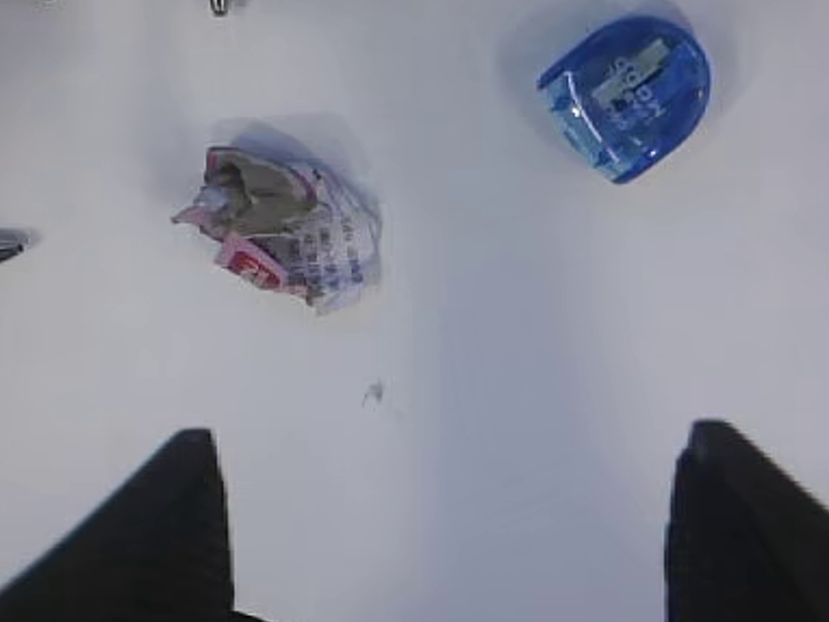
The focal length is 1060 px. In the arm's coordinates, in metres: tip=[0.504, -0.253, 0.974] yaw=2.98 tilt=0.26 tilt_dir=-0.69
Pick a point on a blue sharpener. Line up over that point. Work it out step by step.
Blue sharpener: pixel (628, 94)
Going straight down, the gripper lands at: (569, 147)
Error right in the picture ≈ 0.015 m
Error up in the picture ≈ 0.014 m
Picture right, in the arm's axes = (cos(yaw), sin(yaw)) = (cos(2.98), sin(2.98)) = (-0.987, 0.161)
Picture up, in the arm's axes = (-sin(yaw), cos(yaw)) = (-0.161, -0.987)
Move = error right · picture right + error up · picture up = 0.015 · (-0.987, 0.161) + 0.014 · (-0.161, -0.987) = (-0.017, -0.011) m
Target = tip + move = (0.504, -0.253) + (-0.017, -0.011) = (0.487, -0.264) m
Length of the move = √((-0.017)² + (-0.011)²) = 0.02025 m
Lined up before the move (within 0.02 m)? 0.02025 ≥ 0.02, so no
